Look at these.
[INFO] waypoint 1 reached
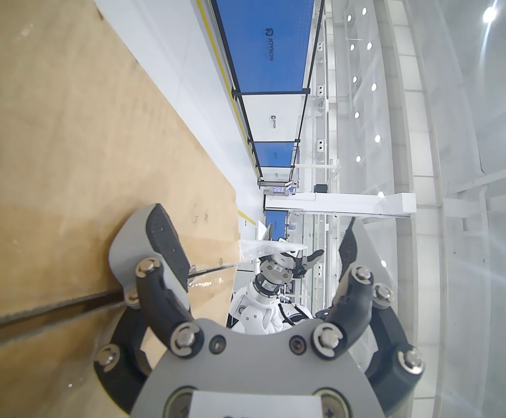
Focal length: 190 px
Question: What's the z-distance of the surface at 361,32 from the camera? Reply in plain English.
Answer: 5.18 metres from the camera.

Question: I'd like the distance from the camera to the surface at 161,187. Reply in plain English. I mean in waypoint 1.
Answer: Somewhere near 0.12 metres.

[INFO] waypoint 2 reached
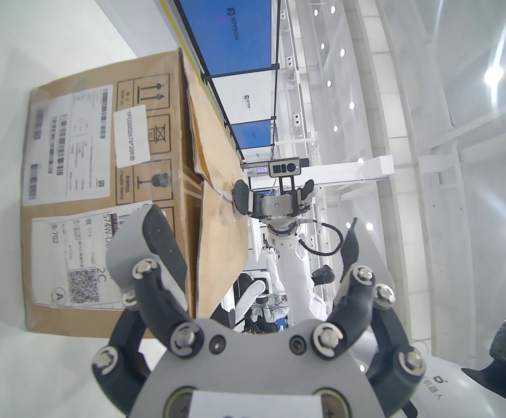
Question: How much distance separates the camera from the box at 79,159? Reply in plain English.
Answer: Around 0.16 metres.

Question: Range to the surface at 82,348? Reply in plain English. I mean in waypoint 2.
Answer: 0.21 metres, roughly.

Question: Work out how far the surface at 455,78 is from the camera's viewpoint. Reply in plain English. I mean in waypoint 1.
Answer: Around 3.34 metres.

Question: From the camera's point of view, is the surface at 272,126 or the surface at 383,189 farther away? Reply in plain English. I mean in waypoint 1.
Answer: I think the surface at 383,189.

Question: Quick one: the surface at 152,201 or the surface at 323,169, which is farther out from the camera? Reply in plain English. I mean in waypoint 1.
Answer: The surface at 323,169 is deeper.

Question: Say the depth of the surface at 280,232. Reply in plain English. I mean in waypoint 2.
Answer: Roughly 0.40 metres.

